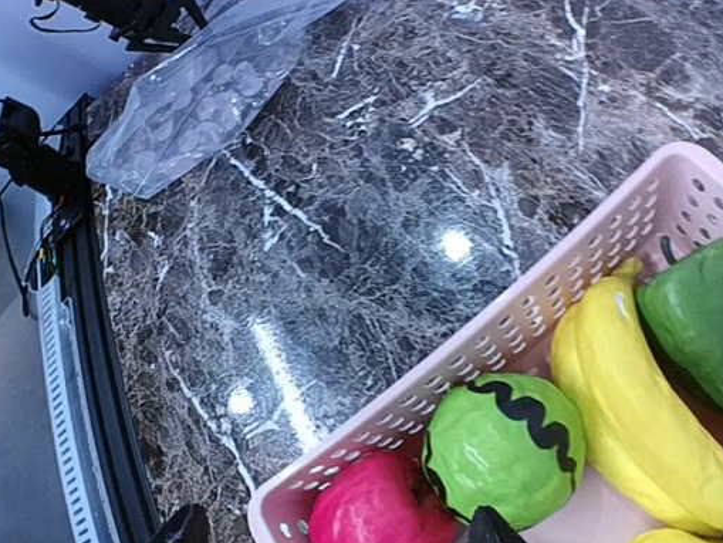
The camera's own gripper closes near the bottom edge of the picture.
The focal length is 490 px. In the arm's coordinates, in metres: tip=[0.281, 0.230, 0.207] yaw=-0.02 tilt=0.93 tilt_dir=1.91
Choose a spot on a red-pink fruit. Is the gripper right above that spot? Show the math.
Red-pink fruit: pixel (378, 520)
Spot straight below the gripper: (459, 501)
Gap right in the picture ≈ -0.037 m
Gap up in the picture ≈ -0.008 m
Picture right, in the arm's axes = (cos(yaw), sin(yaw)) = (cos(-0.02), sin(-0.02)) = (1.000, -0.020)
Picture up, in the arm's axes = (-sin(yaw), cos(yaw)) = (0.020, 1.000)
Move = gap right × picture right + gap up × picture up = -0.037 × (1.000, -0.020) + (-0.008) × (0.020, 1.000) = (-0.037, -0.007) m
Goal = tip + move = (0.281, 0.230) + (-0.037, -0.007) = (0.244, 0.223) m
Distance to move = √((-0.037)² + (-0.007)²) = 0.038 m
Lined up (within 0.02 m)? 0.038 ≥ 0.02, so no
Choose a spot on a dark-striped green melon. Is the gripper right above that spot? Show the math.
Dark-striped green melon: pixel (506, 448)
Spot straight below the gripper: (459, 501)
Gap right in the picture ≈ 0.024 m
Gap up in the picture ≈ 0.021 m
Picture right, in the arm's axes = (cos(yaw), sin(yaw)) = (cos(-0.02), sin(-0.02)) = (1.000, -0.020)
Picture up, in the arm's axes = (-sin(yaw), cos(yaw)) = (0.020, 1.000)
Move = gap right × picture right + gap up × picture up = 0.024 × (1.000, -0.020) + 0.021 × (0.020, 1.000) = (0.024, 0.021) m
Goal = tip + move = (0.281, 0.230) + (0.024, 0.021) = (0.305, 0.251) m
Distance to move = √(0.024² + 0.021²) = 0.032 m
Lined up (within 0.02 m)? 0.032 ≥ 0.02, so no
